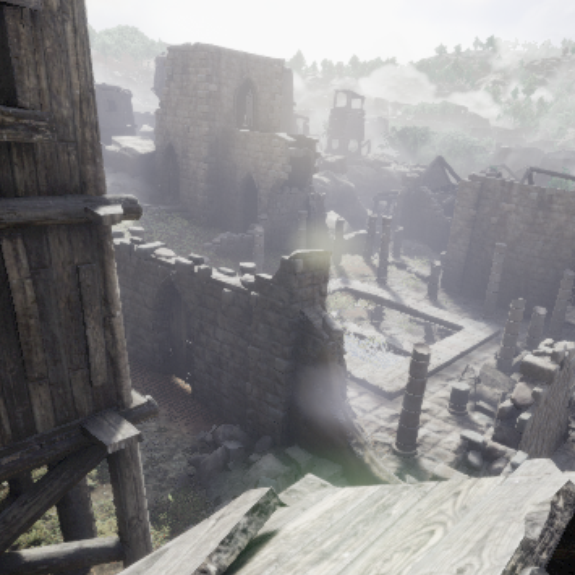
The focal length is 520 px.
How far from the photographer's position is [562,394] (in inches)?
522

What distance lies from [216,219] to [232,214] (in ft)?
4.58

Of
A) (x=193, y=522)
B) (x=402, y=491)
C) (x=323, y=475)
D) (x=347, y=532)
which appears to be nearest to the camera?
(x=347, y=532)

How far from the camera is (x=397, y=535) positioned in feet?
8.41

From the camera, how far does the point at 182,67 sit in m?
33.5

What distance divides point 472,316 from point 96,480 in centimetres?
2030

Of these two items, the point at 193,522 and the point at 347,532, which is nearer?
the point at 347,532

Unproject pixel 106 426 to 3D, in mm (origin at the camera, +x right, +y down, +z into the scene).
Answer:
(-2271, 1790, 6785)

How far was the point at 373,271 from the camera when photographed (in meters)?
33.1

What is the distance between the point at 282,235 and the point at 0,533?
27199 mm

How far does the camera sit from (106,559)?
763 centimetres

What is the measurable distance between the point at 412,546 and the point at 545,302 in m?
28.0

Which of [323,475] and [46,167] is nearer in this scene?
[46,167]

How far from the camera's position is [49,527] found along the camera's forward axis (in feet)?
34.9

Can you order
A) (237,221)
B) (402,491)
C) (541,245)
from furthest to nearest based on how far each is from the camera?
(237,221) → (541,245) → (402,491)

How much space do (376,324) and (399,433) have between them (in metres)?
11.1

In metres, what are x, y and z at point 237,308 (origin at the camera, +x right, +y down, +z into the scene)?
(-1.27, 0.59, 13.98)

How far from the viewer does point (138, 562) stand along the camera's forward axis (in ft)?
10.7

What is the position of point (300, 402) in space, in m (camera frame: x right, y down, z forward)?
(0.38, 2.91, 12.91)

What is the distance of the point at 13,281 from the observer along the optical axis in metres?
5.83

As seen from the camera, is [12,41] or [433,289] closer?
[12,41]

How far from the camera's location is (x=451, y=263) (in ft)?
99.1

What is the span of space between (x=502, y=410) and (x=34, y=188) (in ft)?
32.5
